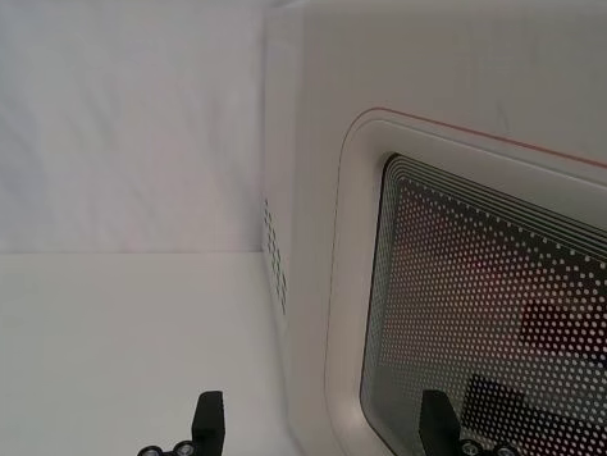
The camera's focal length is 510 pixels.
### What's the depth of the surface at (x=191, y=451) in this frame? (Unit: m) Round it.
Around 0.15 metres.

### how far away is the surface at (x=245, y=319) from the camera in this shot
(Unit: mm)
About 448 millimetres.

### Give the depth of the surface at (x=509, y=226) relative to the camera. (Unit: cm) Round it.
Around 15 centimetres.

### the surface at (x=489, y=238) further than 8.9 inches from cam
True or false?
False.

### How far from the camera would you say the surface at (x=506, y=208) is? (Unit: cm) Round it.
Its depth is about 15 centimetres.

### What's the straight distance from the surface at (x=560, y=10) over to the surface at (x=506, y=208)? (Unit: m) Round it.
Best guess: 0.06 metres.

